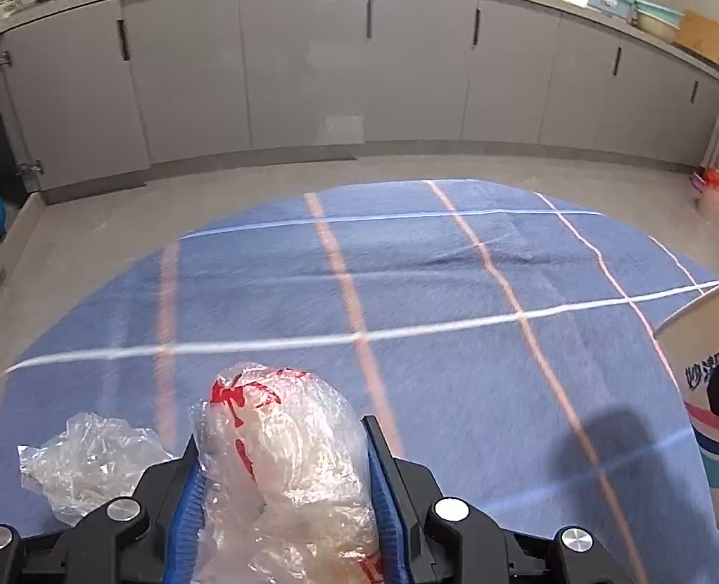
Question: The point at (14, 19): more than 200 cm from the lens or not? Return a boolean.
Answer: false

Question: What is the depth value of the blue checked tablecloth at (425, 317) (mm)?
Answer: 215 mm

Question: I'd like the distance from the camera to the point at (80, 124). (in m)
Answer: 1.203 m

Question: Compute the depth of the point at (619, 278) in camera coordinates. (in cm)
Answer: 25.7 cm

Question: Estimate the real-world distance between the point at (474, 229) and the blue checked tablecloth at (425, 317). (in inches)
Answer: 3.5 in

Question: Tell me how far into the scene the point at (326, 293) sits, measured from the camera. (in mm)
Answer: 217 mm

